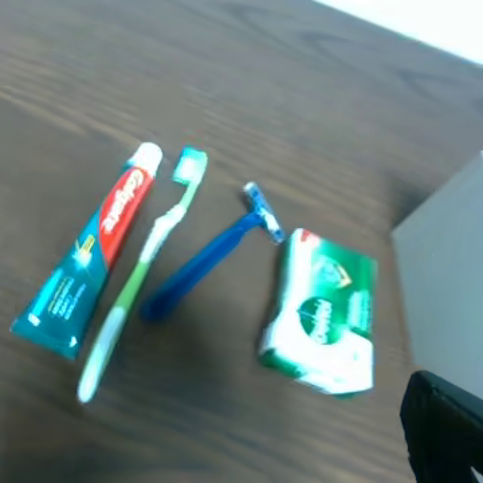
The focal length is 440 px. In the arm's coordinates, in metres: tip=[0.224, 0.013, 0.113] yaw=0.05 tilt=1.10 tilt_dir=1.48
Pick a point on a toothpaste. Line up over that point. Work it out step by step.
Toothpaste: at (89, 255)
Going straight down, the gripper lands at: (108, 475)
Offset right in the image ~ -0.024 m
Offset up in the image ~ 0.103 m
Image right, in the arm's axes = (cos(yaw), sin(yaw)) = (cos(0.05), sin(0.05)) = (0.999, 0.050)
Image up, in the arm's axes = (-sin(yaw), cos(yaw)) = (-0.050, 0.999)
Move = offset right * image right + offset up * image up = -0.024 * (0.999, 0.050) + 0.103 * (-0.050, 0.999) = (-0.029, 0.102) m
New position = tip + move = (0.224, 0.013) + (-0.029, 0.102) = (0.195, 0.115) m
Distance to move = sqrt((-0.029)**2 + 0.102**2) = 0.106 m
Lined up before the move (within 0.02 m)? 0.106 >= 0.02, so no
